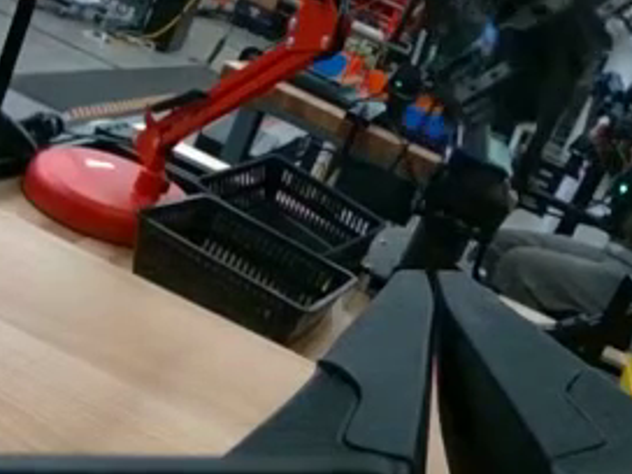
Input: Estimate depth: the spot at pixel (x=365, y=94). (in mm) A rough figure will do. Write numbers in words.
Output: Two thousand one hundred seventy-two millimetres
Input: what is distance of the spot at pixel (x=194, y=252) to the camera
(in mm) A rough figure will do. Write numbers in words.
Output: Five hundred eighty-seven millimetres
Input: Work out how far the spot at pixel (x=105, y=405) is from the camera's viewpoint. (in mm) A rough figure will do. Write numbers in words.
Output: Three hundred sixty-eight millimetres
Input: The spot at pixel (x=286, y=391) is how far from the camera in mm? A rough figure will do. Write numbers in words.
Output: Four hundred forty-two millimetres
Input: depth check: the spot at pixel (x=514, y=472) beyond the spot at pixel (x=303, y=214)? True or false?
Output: False
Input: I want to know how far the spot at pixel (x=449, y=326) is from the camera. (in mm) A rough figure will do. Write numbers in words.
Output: Eighty-eight millimetres
